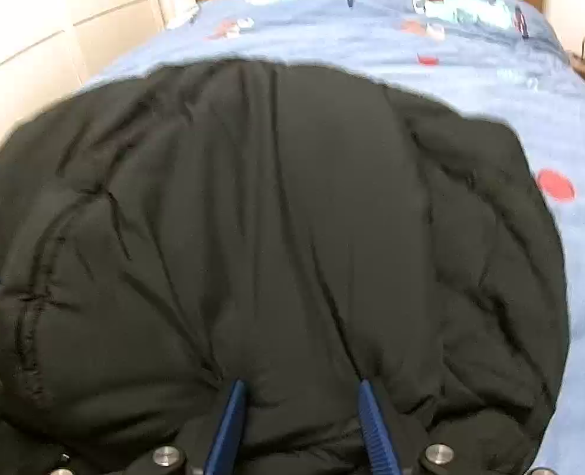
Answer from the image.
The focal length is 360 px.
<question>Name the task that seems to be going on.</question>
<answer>Handling a garment, perhaps folding it</answer>
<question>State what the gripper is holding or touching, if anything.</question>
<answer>Possibly touching the dark padded garment</answer>
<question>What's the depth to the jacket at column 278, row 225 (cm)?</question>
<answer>Roughly 13.4cm.</answer>
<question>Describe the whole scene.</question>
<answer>A dark, puffy padded garment with shiny round metal snaps lies across a light blue printed fabric that has red spots and other patterns. Two blue gripper fingertips reach in from the bottom edge, over the garment. A pale, cream-coloured surface is visible in the upper left corner.</answer>
